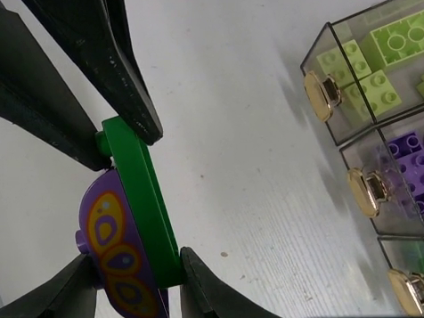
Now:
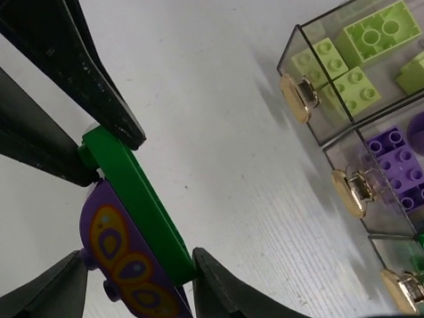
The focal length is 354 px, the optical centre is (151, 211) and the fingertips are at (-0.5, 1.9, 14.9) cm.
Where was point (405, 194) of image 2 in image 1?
[418, 198]
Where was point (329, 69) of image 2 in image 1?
[354, 69]
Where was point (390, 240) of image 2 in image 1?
[400, 241]
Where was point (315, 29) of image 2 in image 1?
[342, 30]
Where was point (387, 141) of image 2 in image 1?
[404, 144]
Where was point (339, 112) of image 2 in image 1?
[359, 113]
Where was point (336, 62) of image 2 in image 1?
[360, 64]
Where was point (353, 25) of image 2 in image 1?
[379, 29]
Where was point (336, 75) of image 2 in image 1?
[359, 76]
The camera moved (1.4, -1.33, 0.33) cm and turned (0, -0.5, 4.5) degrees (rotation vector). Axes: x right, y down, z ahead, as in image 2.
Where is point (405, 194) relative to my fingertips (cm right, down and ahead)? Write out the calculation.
Match in image 1: (418, 198)
Lens distortion: small
With the camera's turn undone = (418, 198) rotated by (0, 0.5, -4.5) degrees = (421, 177)
Parallax in y = 177 - 194 = -17 px
Pixels from centre = 177 - 211 = -34 px
Depth = (focal length * move down - pixels from centre * move ahead) / parallax = (354 * (-1.33) - (-34) * 0.33) / (-17) = (-470.82 - (-11.22)) / (-17) = -459.6 / (-17) = 27.0 cm
Right of the camera: about 19.7 cm
Down from the camera: about -1.3 cm
Offset = (right, down, depth) - fingertips = (19.7, -1.3, 27.0) - (-0.5, 1.9, 14.9) = (20.2, -3.2, 12.1) cm
Would the fingertips close on that exact spot? no
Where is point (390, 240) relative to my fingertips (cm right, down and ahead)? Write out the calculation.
Match in image 1: (400, 241)
Lens distortion: small
With the camera's turn undone = (400, 241) rotated by (0, 0.5, -4.5) degrees = (406, 221)
Parallax in y = 221 - 240 = -19 px
Pixels from centre = 221 - 211 = 10 px
Depth = (focal length * move down - pixels from centre * move ahead) / parallax = (354 * (-1.33) - 10 * 0.33) / (-19) = (-470.82 - 3.3) / (-19) = -474.12 / (-19) = 25.0 cm
Right of the camera: about 17.2 cm
Down from the camera: about 2.0 cm
Offset = (right, down, depth) - fingertips = (17.2, 2.0, 25.0) - (-0.5, 1.9, 14.9) = (17.7, 0.1, 10.1) cm
Would the fingertips close on that exact spot? no
